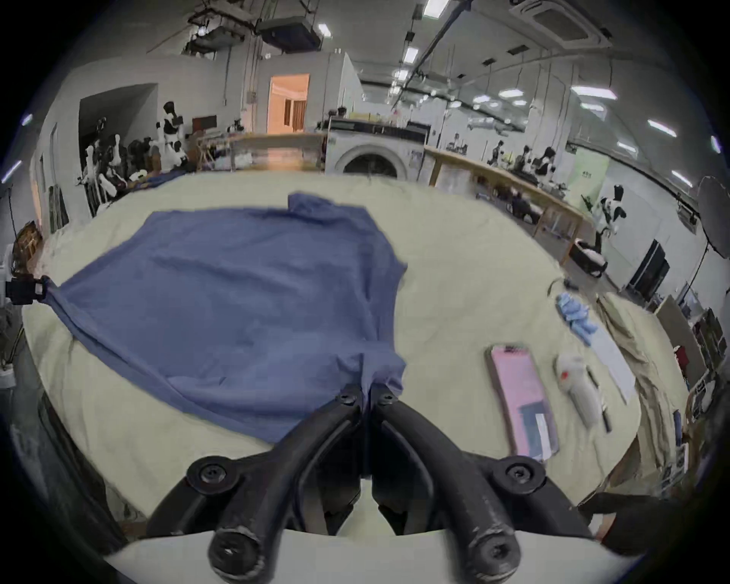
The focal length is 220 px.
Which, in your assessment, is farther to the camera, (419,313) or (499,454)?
(419,313)

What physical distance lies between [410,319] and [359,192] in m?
0.51

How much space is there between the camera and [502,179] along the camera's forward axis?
112.1 centimetres

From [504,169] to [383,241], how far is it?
691.5cm

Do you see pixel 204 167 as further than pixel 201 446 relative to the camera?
Yes

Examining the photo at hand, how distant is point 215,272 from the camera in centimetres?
27.0

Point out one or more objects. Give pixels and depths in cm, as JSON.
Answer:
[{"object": "phone", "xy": [521, 400], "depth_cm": 19.1}]

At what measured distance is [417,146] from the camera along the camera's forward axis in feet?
3.56

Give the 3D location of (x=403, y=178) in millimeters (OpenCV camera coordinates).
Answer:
(248, -726, 1242)

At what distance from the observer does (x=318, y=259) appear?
12.55 inches

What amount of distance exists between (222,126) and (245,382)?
6.46 meters

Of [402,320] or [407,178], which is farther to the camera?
[407,178]

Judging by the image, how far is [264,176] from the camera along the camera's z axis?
75.0cm

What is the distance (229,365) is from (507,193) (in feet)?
17.69

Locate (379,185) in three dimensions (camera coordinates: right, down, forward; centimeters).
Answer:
(5.3, -39.5, 74.1)

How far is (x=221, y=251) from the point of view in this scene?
12.28 inches

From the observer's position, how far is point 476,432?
173mm

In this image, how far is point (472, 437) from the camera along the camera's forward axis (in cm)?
16.9
